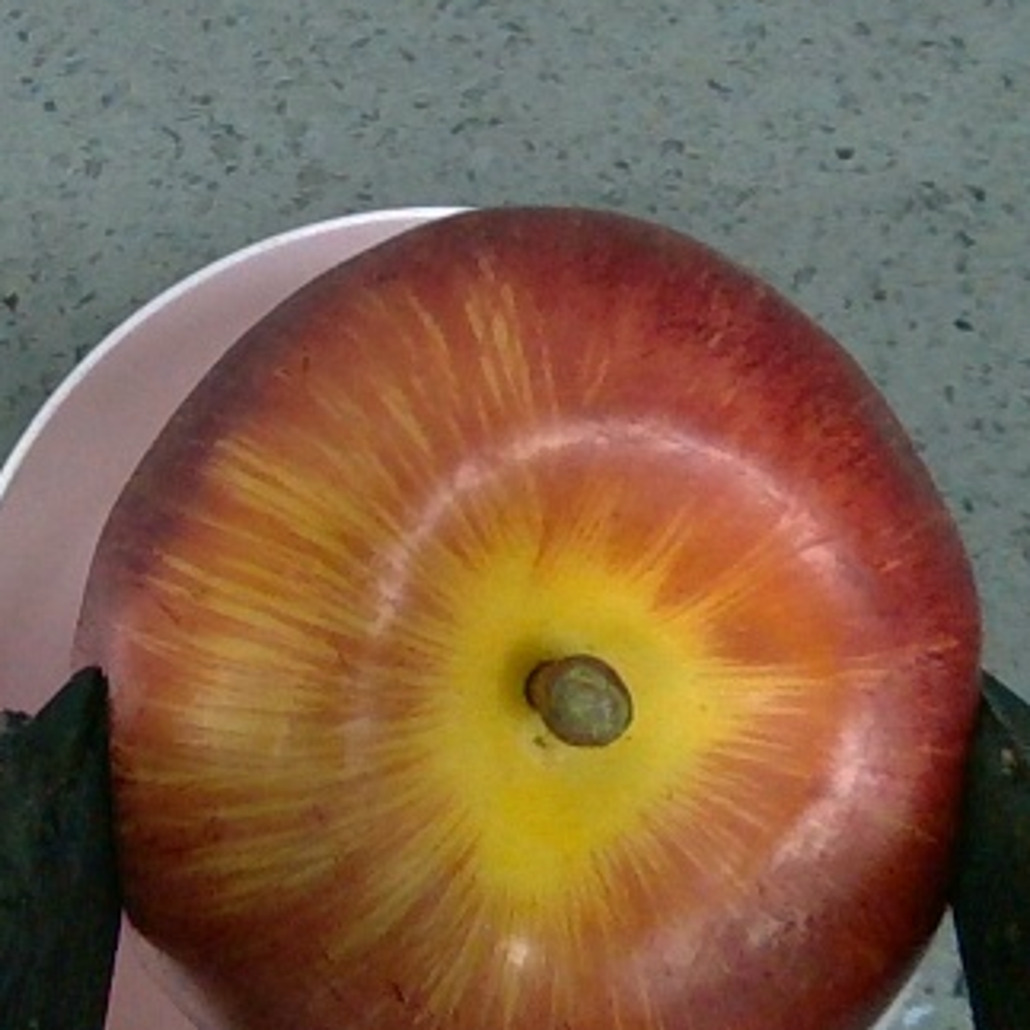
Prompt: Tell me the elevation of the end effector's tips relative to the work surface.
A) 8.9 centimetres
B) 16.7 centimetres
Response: A

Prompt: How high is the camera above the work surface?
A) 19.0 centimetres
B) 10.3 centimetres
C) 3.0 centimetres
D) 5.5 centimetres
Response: A

